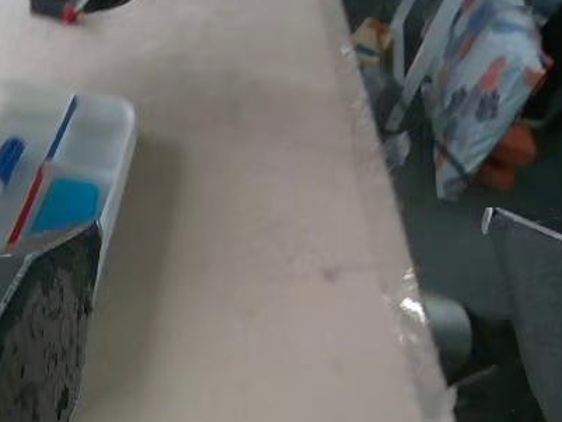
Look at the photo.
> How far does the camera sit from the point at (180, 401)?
21 cm
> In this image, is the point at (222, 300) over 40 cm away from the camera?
no
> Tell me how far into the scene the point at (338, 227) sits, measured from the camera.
30 cm
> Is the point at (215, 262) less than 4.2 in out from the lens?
no
